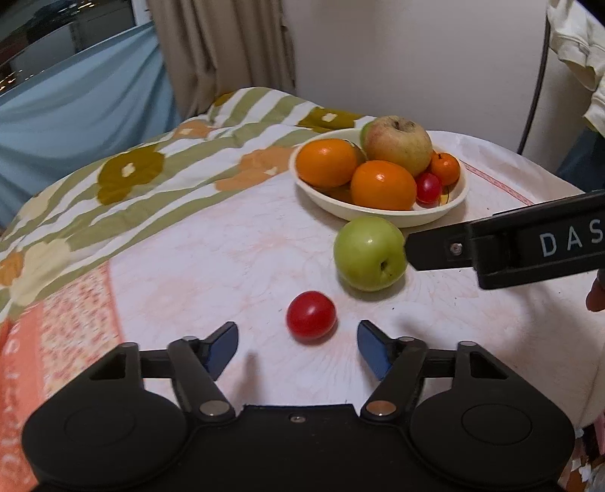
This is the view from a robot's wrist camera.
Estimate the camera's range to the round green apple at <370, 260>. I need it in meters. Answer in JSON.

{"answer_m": 0.183}

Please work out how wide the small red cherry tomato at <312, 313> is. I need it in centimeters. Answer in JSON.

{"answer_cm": 3.3}

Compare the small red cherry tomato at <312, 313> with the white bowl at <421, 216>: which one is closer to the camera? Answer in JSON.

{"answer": "small red cherry tomato"}

